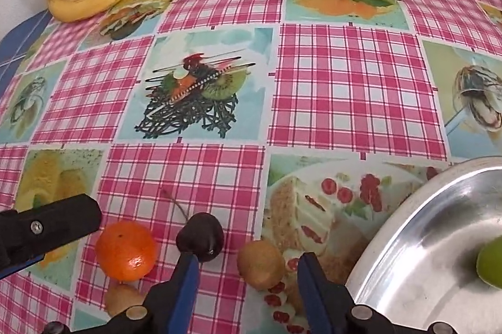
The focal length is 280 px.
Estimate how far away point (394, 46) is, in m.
0.189
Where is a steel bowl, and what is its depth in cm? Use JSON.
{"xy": [416, 274], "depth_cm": 13.3}
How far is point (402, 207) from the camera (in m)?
0.118
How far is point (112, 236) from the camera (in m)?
0.146
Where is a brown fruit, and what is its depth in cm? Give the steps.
Location: (260, 264)
Edge pixels: (243, 245), (277, 283)
Size in the image = sqrt((277 - 243)^2 + (283 - 245)^2) = 51 px
Real size ≈ 2.5 cm
Distance from the camera = focal length * real size / size in the image = 280 * 2.5 / 51 = 13.7 cm
